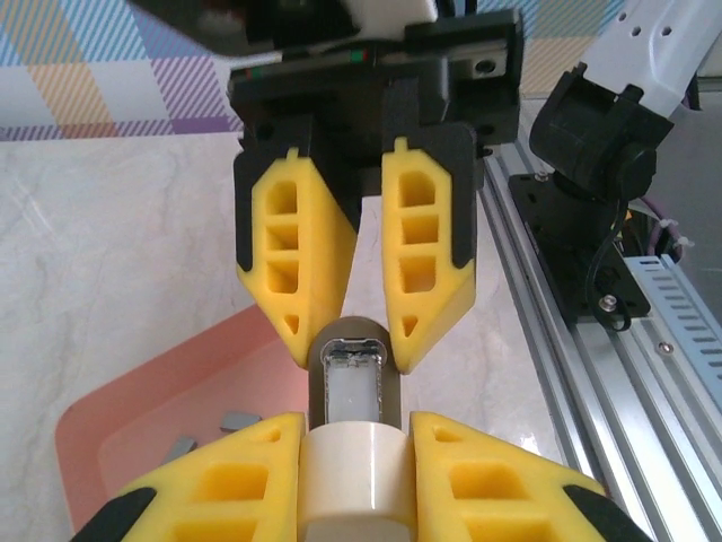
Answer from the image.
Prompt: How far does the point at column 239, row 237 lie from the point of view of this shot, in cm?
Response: ~13.8 cm

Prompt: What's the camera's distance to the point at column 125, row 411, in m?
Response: ~0.308 m

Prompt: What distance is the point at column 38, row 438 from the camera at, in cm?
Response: ~31.3 cm

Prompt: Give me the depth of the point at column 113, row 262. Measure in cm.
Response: ~43.8 cm

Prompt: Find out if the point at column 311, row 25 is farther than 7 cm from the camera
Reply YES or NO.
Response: YES

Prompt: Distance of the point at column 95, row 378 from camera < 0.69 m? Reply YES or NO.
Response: YES

